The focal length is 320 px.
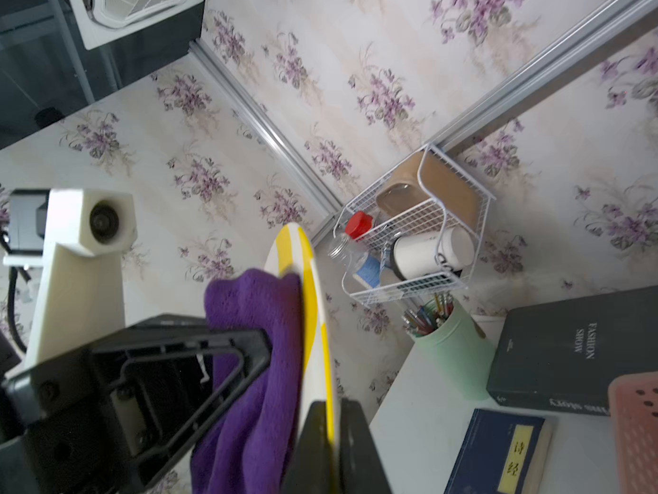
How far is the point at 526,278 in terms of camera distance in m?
0.650

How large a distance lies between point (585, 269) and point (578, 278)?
23 mm

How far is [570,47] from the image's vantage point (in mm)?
360

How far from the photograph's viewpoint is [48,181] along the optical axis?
62.9 cm

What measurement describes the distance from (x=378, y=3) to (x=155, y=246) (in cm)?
61.9

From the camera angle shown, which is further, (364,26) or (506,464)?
(364,26)

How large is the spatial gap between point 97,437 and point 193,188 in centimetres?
68.3

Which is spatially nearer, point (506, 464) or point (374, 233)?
point (506, 464)

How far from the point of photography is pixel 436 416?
0.644 metres

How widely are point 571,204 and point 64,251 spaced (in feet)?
2.061

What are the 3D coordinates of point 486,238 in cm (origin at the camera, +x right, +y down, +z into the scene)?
(32.5, -1.8, 65.6)

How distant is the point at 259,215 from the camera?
814mm

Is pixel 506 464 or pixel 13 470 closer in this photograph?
pixel 13 470

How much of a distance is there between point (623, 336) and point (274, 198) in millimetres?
717

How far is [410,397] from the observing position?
744 mm

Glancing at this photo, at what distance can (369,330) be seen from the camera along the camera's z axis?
0.893 m

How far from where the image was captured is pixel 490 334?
2.290ft

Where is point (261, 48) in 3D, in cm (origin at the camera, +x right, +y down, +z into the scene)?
(-15.0, -41.4, 69.9)

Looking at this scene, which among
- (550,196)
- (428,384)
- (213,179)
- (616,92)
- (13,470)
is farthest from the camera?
(213,179)

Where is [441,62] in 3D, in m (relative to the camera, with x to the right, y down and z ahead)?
(0.179, -0.274, 0.499)

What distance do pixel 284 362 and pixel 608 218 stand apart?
568mm

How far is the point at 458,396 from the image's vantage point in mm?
640

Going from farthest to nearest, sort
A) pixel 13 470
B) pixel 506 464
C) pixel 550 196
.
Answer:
pixel 550 196 > pixel 506 464 > pixel 13 470
